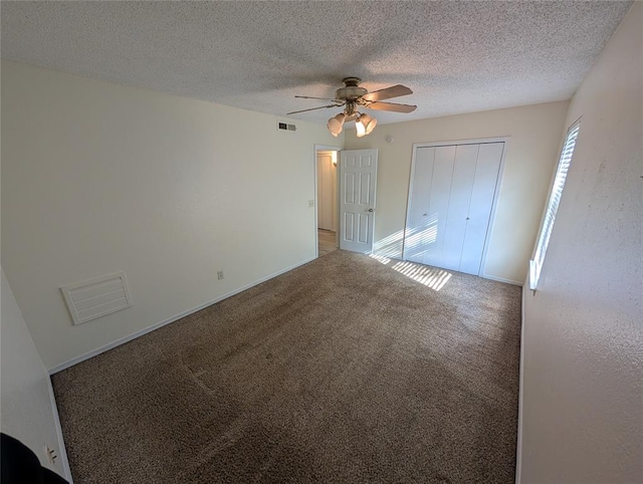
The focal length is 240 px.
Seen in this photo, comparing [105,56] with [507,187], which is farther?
[507,187]

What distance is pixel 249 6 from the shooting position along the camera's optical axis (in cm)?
112

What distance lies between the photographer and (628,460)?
1.56ft

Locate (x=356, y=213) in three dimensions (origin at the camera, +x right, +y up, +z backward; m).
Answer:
(0.66, 0.54, -4.62)

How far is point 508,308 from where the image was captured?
2828 mm

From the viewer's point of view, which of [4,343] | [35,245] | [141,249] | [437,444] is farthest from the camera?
[141,249]

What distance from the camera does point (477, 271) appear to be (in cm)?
366

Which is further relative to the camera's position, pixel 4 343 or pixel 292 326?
pixel 292 326

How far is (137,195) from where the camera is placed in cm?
222

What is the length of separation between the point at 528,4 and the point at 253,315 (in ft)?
10.1

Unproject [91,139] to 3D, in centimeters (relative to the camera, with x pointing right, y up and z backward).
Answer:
(-182, 82, -193)

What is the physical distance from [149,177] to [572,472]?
3.09m

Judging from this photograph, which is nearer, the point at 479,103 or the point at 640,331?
the point at 640,331

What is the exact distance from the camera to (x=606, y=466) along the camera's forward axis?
54 centimetres

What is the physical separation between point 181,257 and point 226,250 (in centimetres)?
54

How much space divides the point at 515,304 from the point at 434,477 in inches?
95.1

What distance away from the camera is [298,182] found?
12.5ft

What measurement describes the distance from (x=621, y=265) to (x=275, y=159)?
10.9 ft

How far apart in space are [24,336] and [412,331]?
9.86ft

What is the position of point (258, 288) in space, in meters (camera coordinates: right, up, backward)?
(-0.88, -0.66, -3.41)

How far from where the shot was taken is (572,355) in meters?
0.87

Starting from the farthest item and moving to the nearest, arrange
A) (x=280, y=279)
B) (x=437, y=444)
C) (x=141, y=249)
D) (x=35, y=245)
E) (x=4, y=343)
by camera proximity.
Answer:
(x=280, y=279), (x=141, y=249), (x=35, y=245), (x=437, y=444), (x=4, y=343)

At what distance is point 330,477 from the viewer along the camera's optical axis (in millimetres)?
1303
